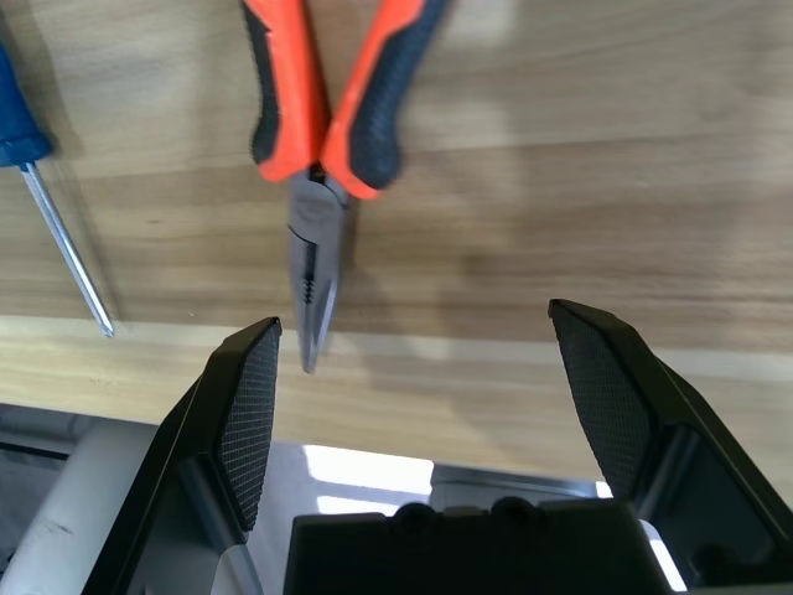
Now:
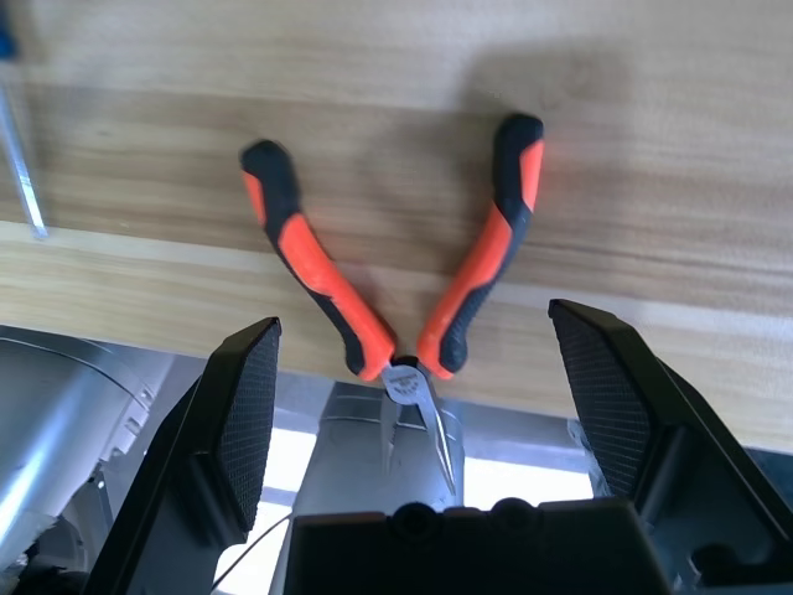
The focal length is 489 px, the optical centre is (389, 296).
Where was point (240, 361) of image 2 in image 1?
on the gripper
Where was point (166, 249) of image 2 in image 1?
hidden
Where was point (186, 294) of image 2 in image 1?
hidden
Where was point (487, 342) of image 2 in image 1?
hidden
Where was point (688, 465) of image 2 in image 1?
on the gripper
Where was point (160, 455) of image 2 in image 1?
on the gripper
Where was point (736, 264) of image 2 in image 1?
out of view
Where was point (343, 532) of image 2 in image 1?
on the gripper
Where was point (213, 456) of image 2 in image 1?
on the gripper
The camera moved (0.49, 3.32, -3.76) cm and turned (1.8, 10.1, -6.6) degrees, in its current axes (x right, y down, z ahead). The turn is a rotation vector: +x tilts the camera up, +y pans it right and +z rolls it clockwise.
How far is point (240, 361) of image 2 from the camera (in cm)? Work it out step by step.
Match in image 1: it moves with the camera, so can't triangulate
Depth by eye ≈ 10.1 cm
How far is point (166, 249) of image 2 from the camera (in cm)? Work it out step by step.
Match in image 1: hidden, so can't triangulate
Depth by eye ≈ 21.6 cm
